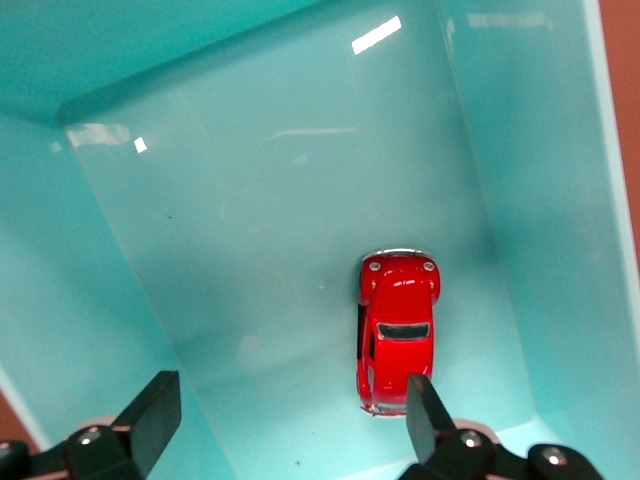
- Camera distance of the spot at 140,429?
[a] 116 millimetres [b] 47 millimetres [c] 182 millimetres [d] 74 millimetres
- a
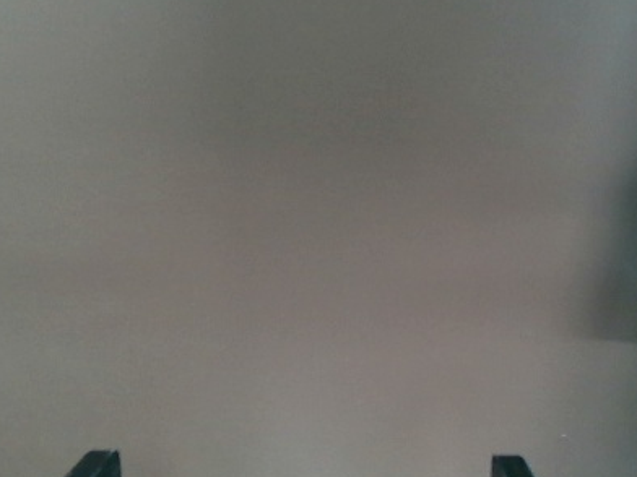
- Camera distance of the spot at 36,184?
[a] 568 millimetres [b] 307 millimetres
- a
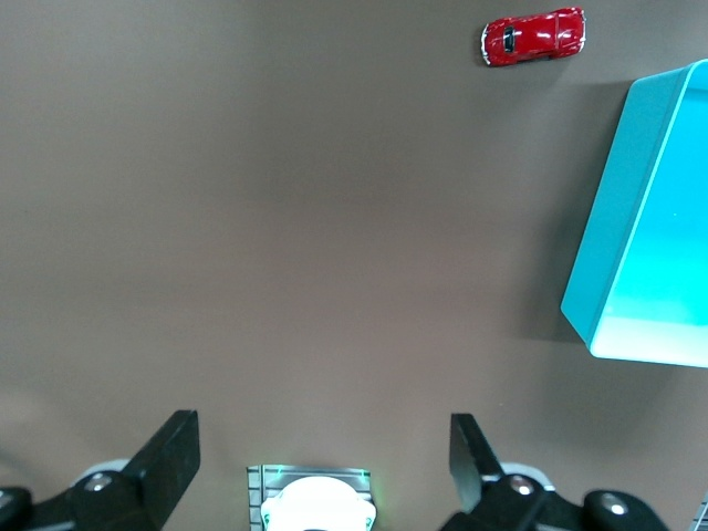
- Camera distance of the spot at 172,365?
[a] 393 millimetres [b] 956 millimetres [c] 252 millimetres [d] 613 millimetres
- d
